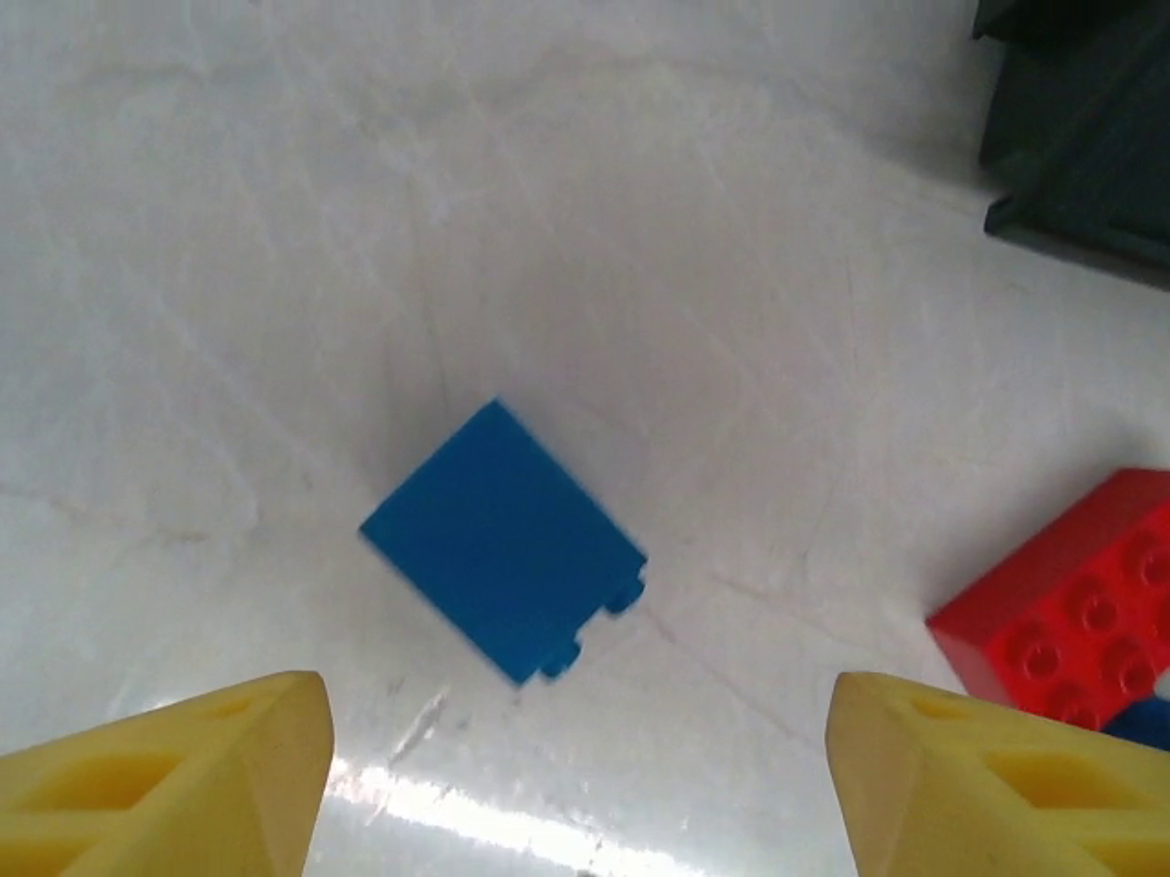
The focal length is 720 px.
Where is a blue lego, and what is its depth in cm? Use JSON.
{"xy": [494, 530], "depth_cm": 11.8}
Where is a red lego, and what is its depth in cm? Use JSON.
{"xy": [1057, 634], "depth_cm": 14.7}
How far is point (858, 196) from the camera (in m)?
0.159
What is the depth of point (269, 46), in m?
0.141
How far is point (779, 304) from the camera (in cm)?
15.7
